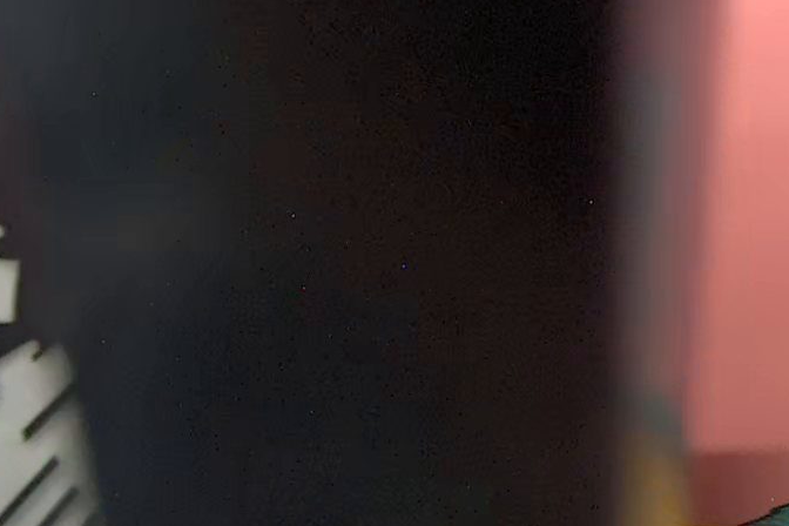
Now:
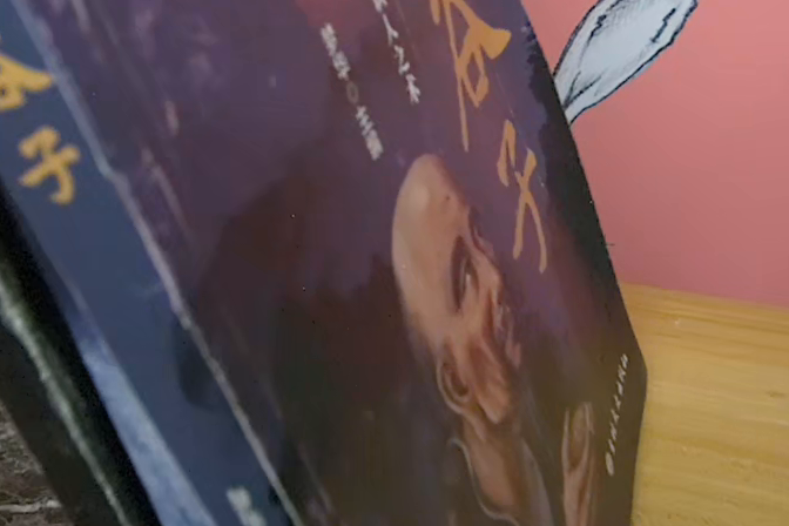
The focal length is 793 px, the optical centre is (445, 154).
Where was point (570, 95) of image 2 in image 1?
hidden
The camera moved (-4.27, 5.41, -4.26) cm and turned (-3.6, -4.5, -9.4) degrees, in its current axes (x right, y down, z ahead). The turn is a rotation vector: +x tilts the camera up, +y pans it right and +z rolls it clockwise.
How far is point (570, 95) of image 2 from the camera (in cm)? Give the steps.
Same point in image 1: hidden, so can't triangulate
Estimated depth ≈ 44.3 cm
